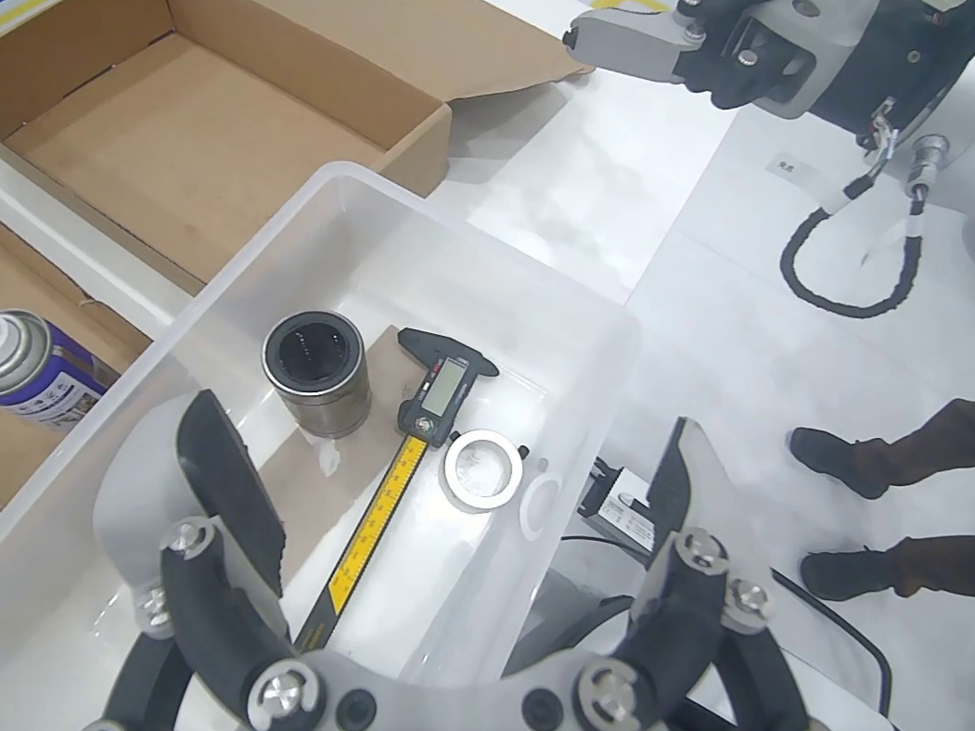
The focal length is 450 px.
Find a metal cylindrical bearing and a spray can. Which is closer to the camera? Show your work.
Metal cylindrical bearing: at (315, 362), depth ≈ 24.6 cm
Spray can: at (15, 358), depth ≈ 18.2 cm
Compare the depths: 18.2 < 24.6
Answer: spray can
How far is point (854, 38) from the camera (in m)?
0.160
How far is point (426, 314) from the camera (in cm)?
32.3
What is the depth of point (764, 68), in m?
0.169
